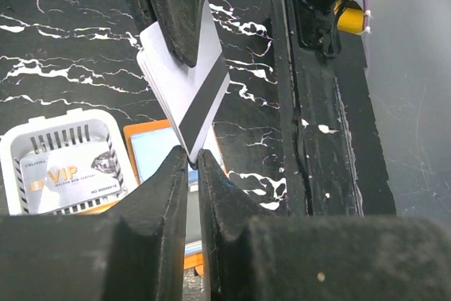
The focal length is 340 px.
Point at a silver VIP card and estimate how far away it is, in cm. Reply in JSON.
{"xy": [68, 175], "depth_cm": 33.8}
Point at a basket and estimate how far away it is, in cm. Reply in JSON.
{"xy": [78, 128], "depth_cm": 34.4}
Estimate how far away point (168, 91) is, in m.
0.125
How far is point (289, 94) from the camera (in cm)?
47.4
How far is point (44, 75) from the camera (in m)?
0.388
